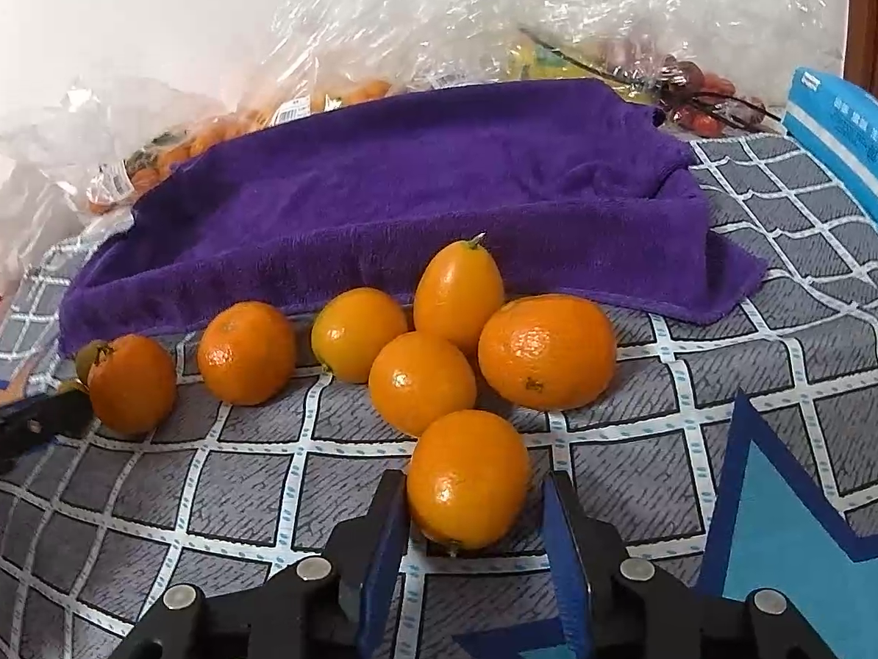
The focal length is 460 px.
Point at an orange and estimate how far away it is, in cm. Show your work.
Pixel: (545, 351)
Endpoints: (479, 352), (615, 352)
Size in the image = 615 − 479 = 136 px
True size ≈ 4.0 cm
Depth = focal length × true size ÷ size in the image = 460 × 4.0 ÷ 136 = 13.5 cm
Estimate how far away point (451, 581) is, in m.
0.11
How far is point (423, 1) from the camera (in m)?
0.31
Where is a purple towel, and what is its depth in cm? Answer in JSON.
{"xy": [586, 201], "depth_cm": 15.6}
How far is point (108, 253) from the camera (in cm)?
20.9
